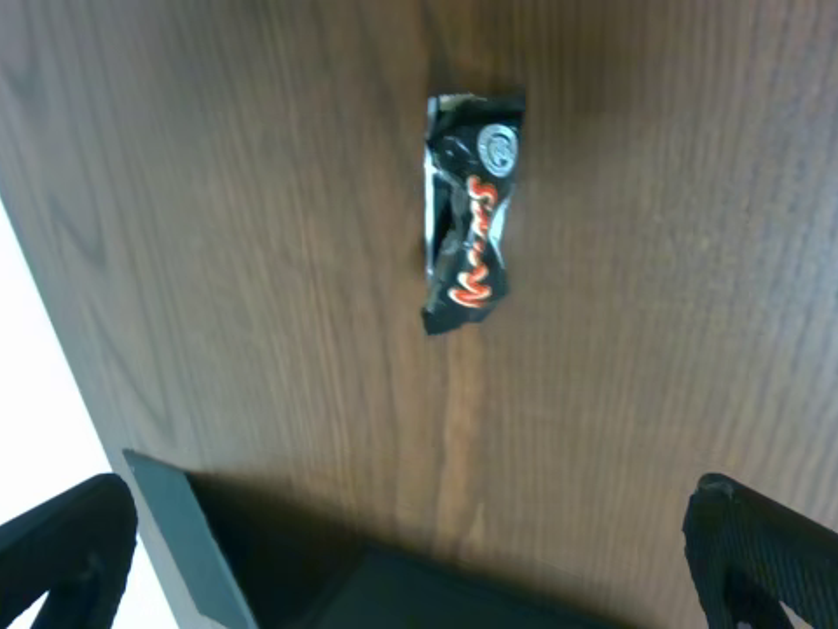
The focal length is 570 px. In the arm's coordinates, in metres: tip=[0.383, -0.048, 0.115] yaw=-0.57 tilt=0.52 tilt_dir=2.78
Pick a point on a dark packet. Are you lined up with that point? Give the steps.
Dark packet: at (473, 121)
Going straight down, the gripper lands at: (594, 249)
Offset right in the picture ~ -0.038 m
Offset up in the picture ~ 0.041 m
Picture right, in the arm's axes = (cos(yaw), sin(yaw)) = (cos(-0.57), sin(-0.57)) = (0.842, -0.540)
Picture up, in the arm's axes = (-sin(yaw), cos(yaw)) = (0.540, 0.842)
Move = offset right * picture right + offset up * picture up = -0.038 * (0.842, -0.540) + 0.041 * (0.540, 0.842) = (-0.010, 0.055) m
New position = tip + move = (0.383, -0.048) + (-0.010, 0.055) = (0.373, 0.007) m
Length of the move = sqrt((-0.010)**2 + 0.055**2) = 0.056 m
Lined up (within 0.02 m)? 0.056 >= 0.02, so no
